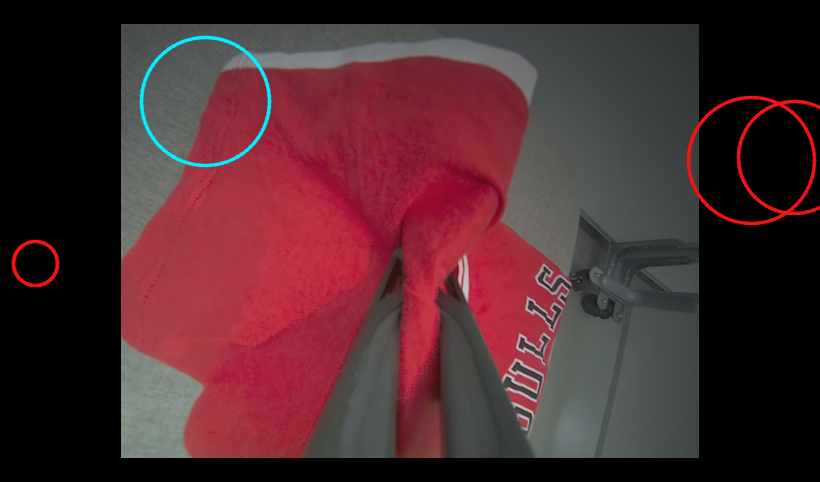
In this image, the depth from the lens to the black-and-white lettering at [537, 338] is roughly 25.7 centimetres.
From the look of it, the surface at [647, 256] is 82.6 centimetres from the camera.
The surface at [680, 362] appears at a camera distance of 70.3 centimetres.
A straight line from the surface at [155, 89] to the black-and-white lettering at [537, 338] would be 32.1 centimetres long.
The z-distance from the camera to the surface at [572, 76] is 50.9 centimetres.
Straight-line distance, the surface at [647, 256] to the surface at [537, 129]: 75.5 centimetres.
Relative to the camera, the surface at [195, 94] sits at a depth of 17.4 centimetres.
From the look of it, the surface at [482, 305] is 22.4 centimetres from the camera.
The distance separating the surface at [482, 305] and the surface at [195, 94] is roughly 23.2 centimetres.
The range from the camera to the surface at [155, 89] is 16.5 centimetres.
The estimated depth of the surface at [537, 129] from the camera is 33.5 centimetres.
